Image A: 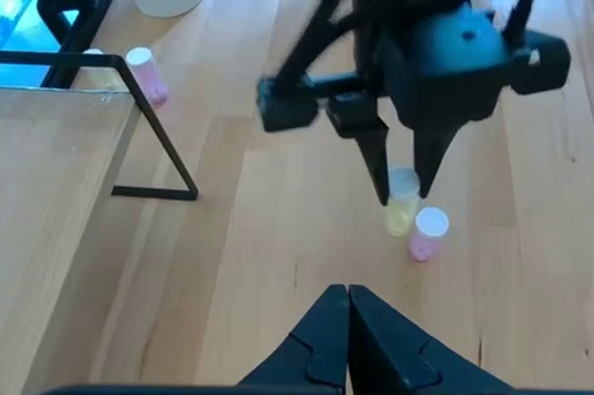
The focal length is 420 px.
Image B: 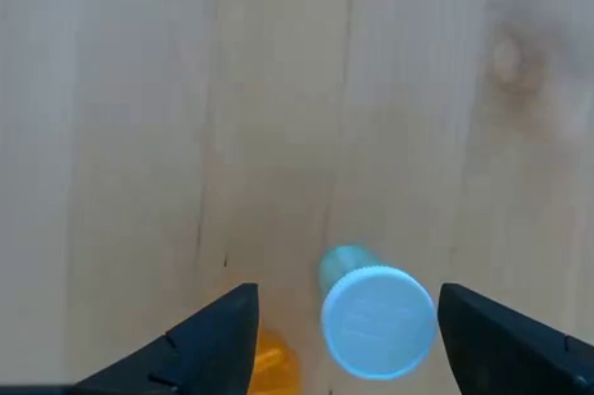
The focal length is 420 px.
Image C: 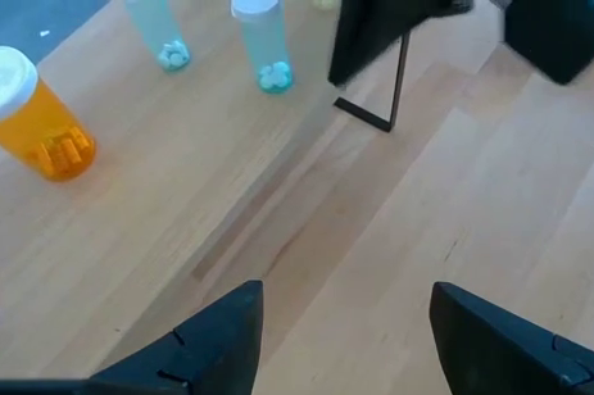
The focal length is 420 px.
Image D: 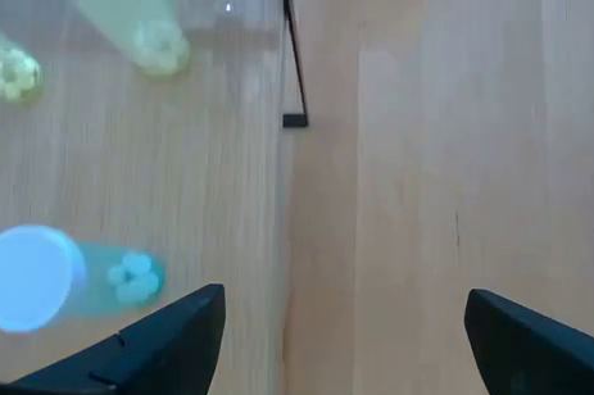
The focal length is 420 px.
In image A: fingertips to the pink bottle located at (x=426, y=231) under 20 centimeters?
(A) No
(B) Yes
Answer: A
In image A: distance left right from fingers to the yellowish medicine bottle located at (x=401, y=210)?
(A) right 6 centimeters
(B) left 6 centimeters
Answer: A
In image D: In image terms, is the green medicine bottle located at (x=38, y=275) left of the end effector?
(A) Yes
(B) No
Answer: A
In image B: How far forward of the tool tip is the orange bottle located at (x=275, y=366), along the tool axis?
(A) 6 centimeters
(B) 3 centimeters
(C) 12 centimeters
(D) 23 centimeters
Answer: B
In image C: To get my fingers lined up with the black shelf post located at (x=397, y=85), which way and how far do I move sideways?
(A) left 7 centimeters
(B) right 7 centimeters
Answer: B
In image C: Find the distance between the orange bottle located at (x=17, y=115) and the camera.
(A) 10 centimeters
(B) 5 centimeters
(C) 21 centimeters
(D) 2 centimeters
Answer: C
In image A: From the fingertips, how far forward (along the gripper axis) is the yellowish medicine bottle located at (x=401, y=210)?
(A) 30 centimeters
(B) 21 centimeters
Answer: B
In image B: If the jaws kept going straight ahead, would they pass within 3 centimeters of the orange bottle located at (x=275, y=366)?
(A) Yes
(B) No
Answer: B
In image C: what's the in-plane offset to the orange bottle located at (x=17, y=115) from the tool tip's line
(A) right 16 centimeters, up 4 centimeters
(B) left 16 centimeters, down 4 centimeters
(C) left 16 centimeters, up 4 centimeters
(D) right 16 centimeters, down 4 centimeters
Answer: C
